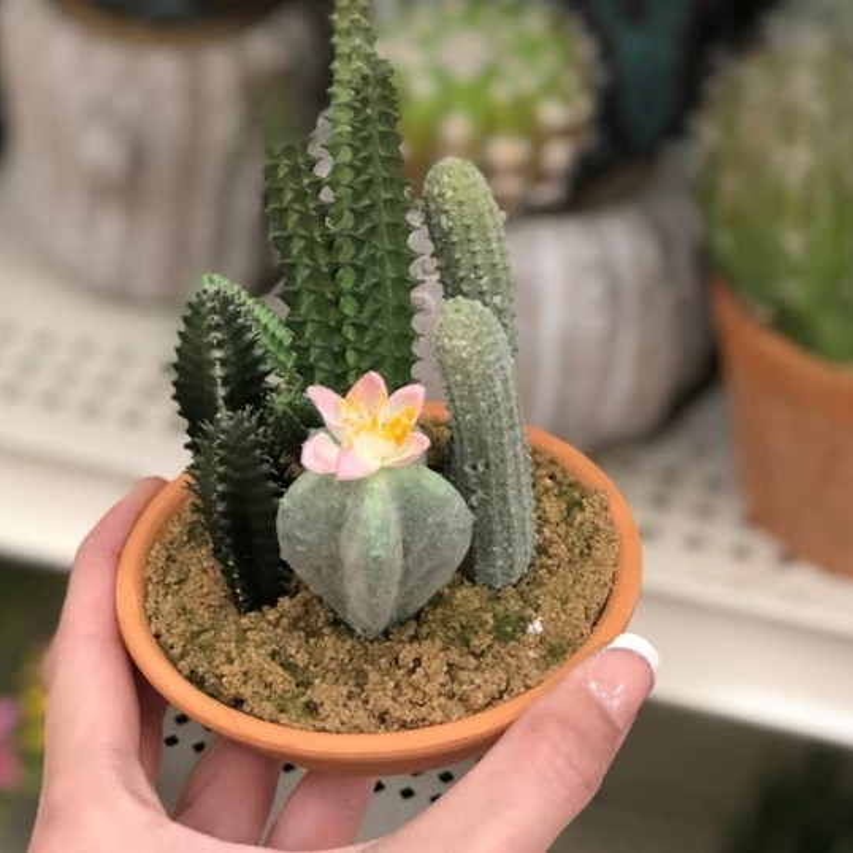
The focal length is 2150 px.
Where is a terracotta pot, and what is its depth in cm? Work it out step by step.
Position in the image: (365, 744)
Edge pixels: (146, 676), (628, 622)
Size in pixels = sqrt((628 - 146)**2 + (676 - 622)**2) = 485 px
Real size ~ 10.4 cm
Depth = focal length * real size / size in pixels = 2150 * 10.4 / 485 = 46.1 cm
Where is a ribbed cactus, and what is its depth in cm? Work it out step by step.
Position in the image: (237, 433)
Edge pixels: (216, 276), (252, 608)
Size in pixels = sqrt((252 - 216)**2 + (608 - 276)**2) = 334 px
Real size ~ 7.2 cm
Depth = focal length * real size / size in pixels = 2150 * 7.2 / 334 = 46.3 cm
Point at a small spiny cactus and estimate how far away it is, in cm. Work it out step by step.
Position in the image: (804, 191)
Edge pixels: (782, 38), (830, 359)
Size in pixels = sqrt((830 - 782)**2 + (359 - 38)**2) = 325 px
Real size ~ 9.3 cm
Depth = focal length * real size / size in pixels = 2150 * 9.3 / 325 = 61.5 cm
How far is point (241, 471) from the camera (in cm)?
45.4
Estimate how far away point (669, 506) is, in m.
0.698
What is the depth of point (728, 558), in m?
0.678
